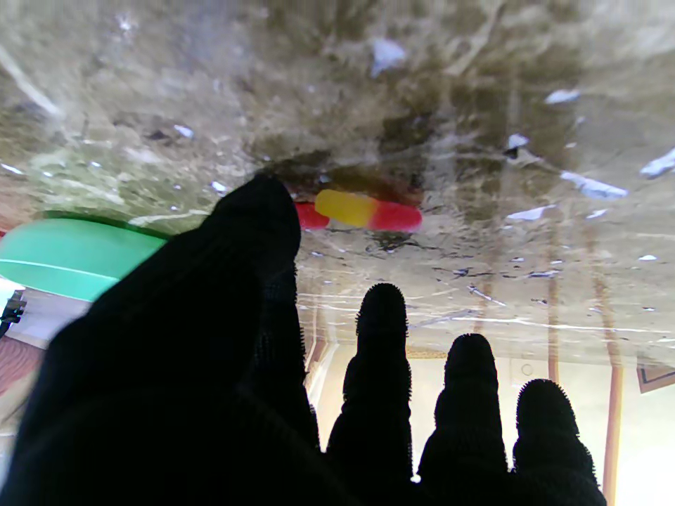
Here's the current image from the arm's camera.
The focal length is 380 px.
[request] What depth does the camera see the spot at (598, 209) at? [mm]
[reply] The spot at (598, 209) sits 101 millimeters from the camera.
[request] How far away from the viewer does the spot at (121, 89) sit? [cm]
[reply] From the viewpoint of this photo, the spot at (121, 89) is 8 centimeters away.
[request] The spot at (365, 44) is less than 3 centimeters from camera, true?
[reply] No.
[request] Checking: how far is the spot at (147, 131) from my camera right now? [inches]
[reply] The distance between the lens and the spot at (147, 131) is 4 inches.
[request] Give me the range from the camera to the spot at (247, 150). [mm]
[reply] The camera is separated from the spot at (247, 150) by 98 millimeters.
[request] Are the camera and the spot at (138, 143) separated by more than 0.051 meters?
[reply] Yes.
